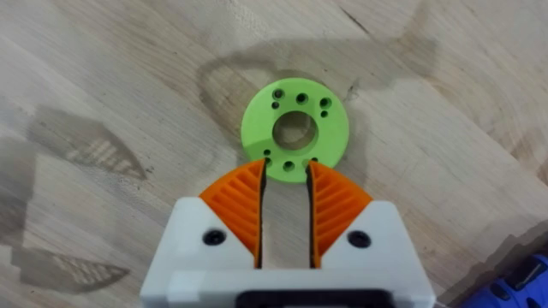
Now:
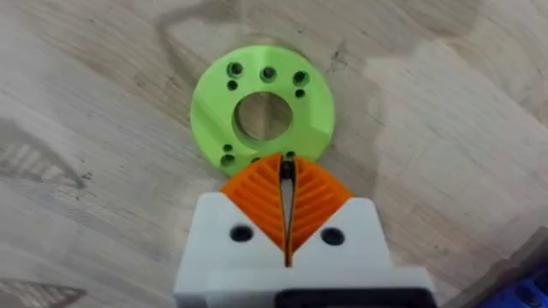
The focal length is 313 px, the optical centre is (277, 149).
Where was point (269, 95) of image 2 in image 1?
[301, 114]
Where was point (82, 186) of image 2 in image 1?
[144, 177]
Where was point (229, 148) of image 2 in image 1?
[268, 152]
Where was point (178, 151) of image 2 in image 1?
[225, 154]
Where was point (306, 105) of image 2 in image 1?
[328, 123]
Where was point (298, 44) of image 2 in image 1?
[323, 79]
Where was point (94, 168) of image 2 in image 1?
[156, 164]
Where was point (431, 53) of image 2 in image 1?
[420, 91]
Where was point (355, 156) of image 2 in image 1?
[362, 167]
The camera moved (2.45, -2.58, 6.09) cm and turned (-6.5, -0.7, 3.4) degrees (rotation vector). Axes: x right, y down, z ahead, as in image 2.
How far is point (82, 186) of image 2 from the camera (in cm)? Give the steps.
Same point in image 1: (144, 177)
Lens distortion: small
Without the rotation = (144, 177) rotated by (6.5, 0.7, -3.4) degrees = (150, 149)
Parallax in x = 150 - 82 = 68 px
Pixels from centre = 150 - 277 = -127 px
Depth = (focal length × move right - pixels from centre × move ahead) / parallax = (313 × 2.45 - (-127) × 6.09) / 68 = (766.85 - (-773.43)) / 68 = 1540.28 / 68 = 22.7 cm
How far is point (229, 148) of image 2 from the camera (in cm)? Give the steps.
Same point in image 1: (268, 152)
Lens distortion: small
Without the rotation = (268, 152) rotated by (6.5, 0.7, -3.4) degrees = (271, 117)
Parallax in x = 271 - 229 = 42 px
Pixels from centre = 271 - 277 = -6 px
Depth = (focal length × move right - pixels from centre × move ahead) / parallax = (313 × 2.45 - (-6) × 6.09) / 42 = (766.85 - (-36.54)) / 42 = 803.39 / 42 = 19.1 cm
